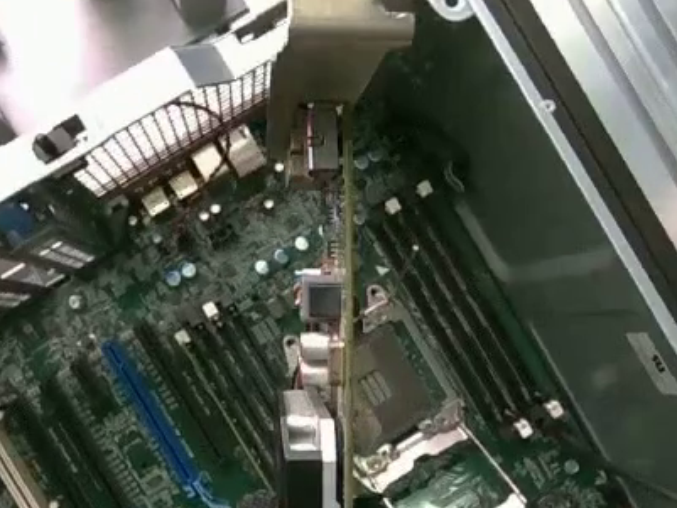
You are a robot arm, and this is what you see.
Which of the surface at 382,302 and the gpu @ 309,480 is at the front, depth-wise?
the gpu @ 309,480
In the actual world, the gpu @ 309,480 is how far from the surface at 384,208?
273 millimetres
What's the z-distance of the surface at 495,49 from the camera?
254 millimetres
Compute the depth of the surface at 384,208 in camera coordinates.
393 millimetres
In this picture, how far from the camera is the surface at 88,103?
230 millimetres
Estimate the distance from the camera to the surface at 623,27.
452 millimetres
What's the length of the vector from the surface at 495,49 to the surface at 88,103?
147 millimetres
